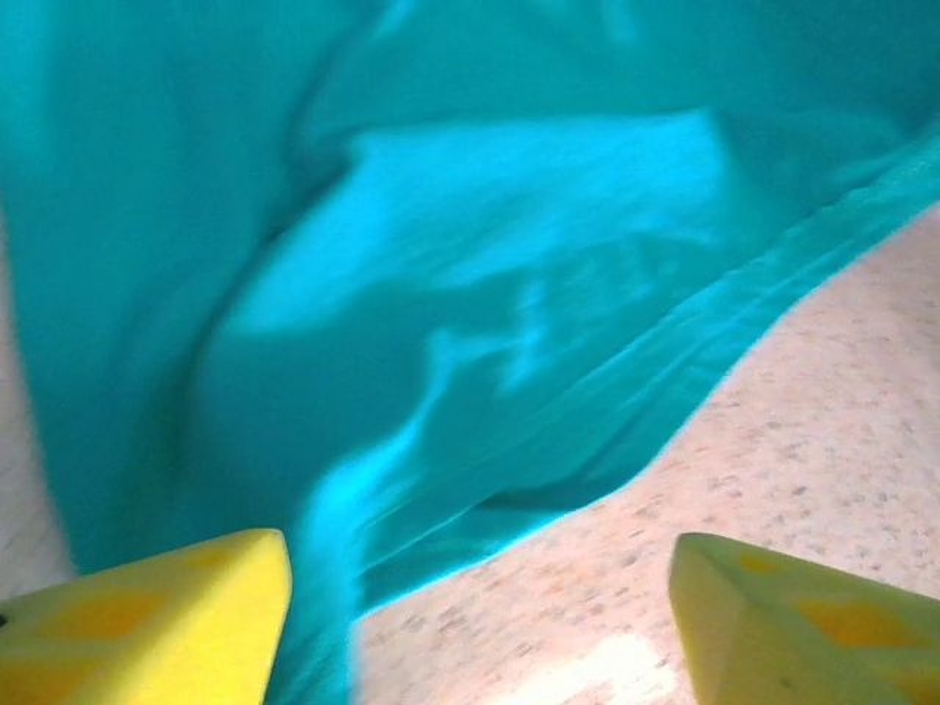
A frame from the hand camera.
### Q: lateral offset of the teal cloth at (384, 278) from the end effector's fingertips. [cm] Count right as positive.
-3

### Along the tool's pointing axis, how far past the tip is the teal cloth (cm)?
12

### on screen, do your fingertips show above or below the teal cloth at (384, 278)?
below

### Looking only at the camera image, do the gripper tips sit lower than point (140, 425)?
yes

